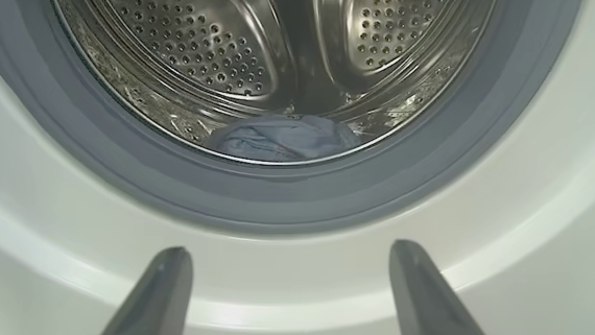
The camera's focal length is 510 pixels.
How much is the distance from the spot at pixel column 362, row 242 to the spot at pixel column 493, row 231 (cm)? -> The distance is about 9 cm.
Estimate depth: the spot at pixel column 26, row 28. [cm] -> Approximately 26 cm.
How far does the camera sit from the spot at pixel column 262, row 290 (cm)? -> I'd say 37 cm.
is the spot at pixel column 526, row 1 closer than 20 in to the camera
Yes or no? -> Yes
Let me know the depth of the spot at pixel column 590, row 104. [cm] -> It's 29 cm away.
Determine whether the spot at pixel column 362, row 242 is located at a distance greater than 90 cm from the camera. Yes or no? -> No
